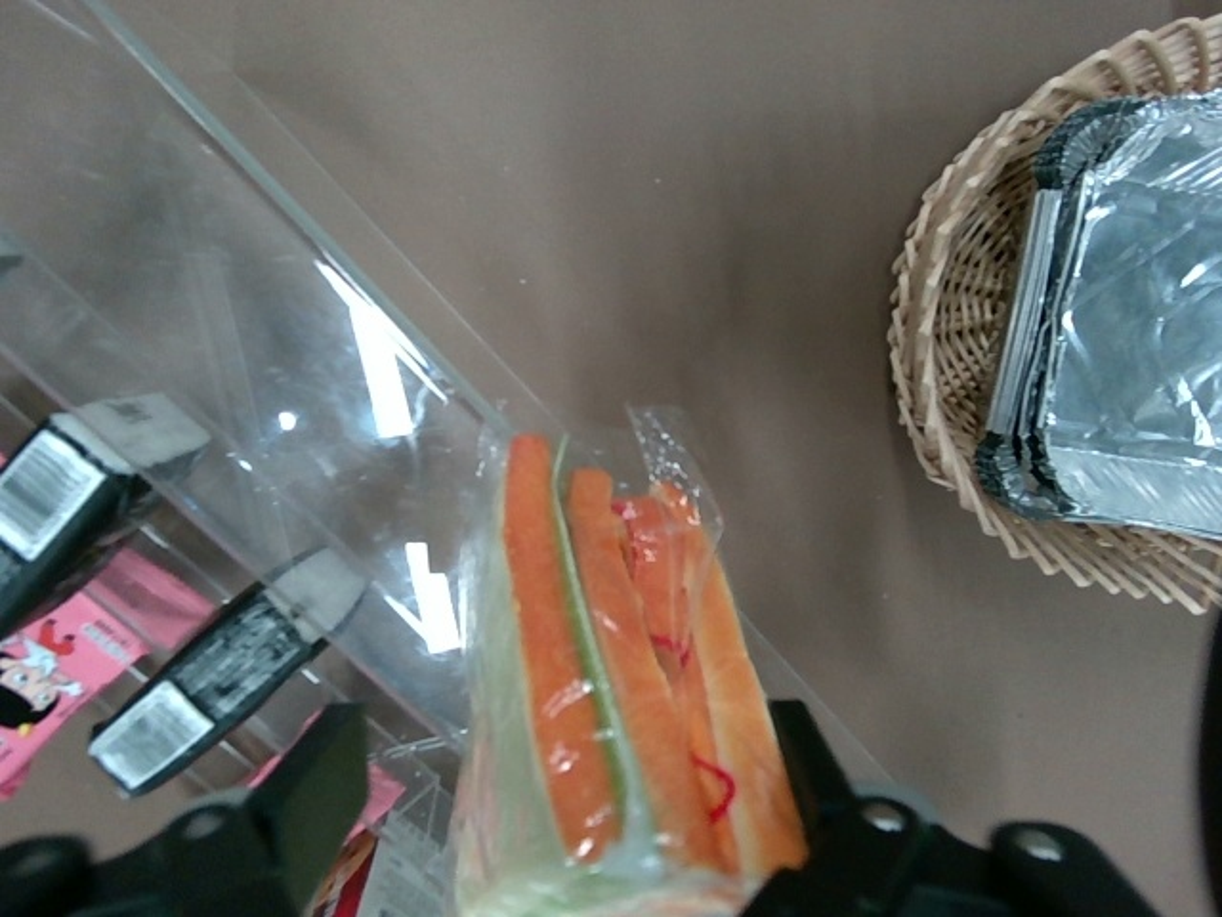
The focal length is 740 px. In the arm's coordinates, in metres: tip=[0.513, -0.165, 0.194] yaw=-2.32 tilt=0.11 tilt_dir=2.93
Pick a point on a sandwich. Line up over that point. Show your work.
Sandwich: pixel (621, 717)
Going straight down, the gripper lands at: (573, 712)
Offset right in the picture ≈ 0.009 m
Offset up in the picture ≈ 0.012 m
Picture right, in the arm's axes = (cos(yaw), sin(yaw)) = (cos(-2.32), sin(-2.32)) = (-0.681, -0.732)
Picture up, in the arm's axes = (-sin(yaw), cos(yaw)) = (0.732, -0.681)
Move = offset right × picture right + offset up × picture up = 0.009 × (-0.681, -0.732) + 0.012 × (0.732, -0.681) = (0.003, -0.015) m
Target = tip + move = (0.513, -0.165) + (0.003, -0.015) = (0.516, -0.180) m
Length of the move = √(0.003² + (-0.015)²) = 0.015 m
Already lined up (within 0.02 m)? 0.015 < 0.02, so yes
